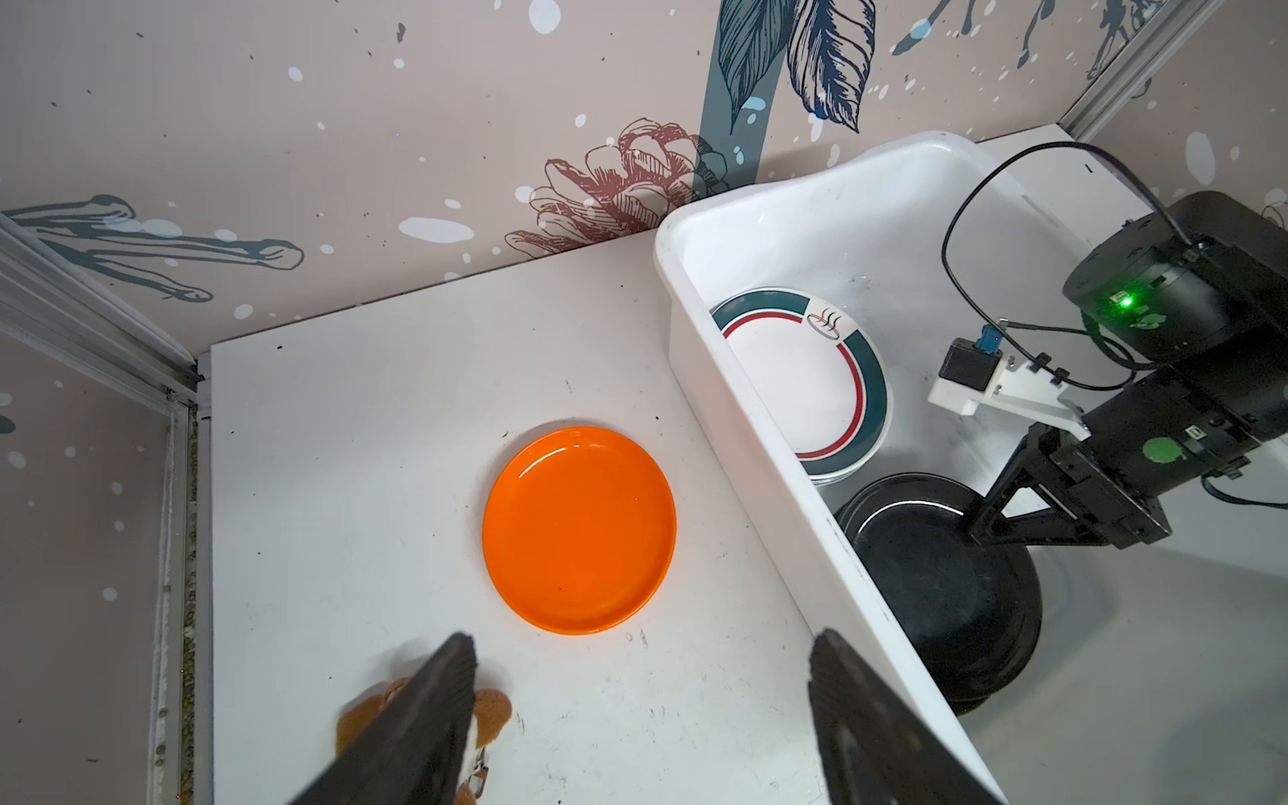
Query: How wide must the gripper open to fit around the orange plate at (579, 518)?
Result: Probably around 15.1 centimeters.
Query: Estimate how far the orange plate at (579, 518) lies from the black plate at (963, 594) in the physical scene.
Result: ~30.7 centimeters
